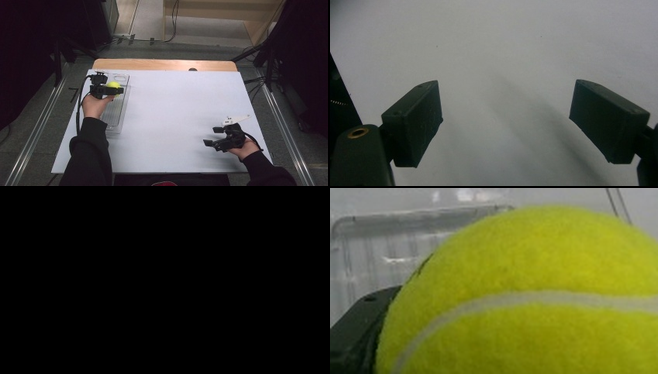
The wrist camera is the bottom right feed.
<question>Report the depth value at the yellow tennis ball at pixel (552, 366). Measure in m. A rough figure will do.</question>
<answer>0.05</answer>
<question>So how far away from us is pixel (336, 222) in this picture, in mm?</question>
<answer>190</answer>
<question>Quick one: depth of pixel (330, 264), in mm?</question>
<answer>182</answer>
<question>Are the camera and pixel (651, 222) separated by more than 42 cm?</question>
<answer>nope</answer>
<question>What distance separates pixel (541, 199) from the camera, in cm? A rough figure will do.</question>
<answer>22</answer>
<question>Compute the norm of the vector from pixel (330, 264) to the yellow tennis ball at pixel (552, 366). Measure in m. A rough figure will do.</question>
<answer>0.16</answer>
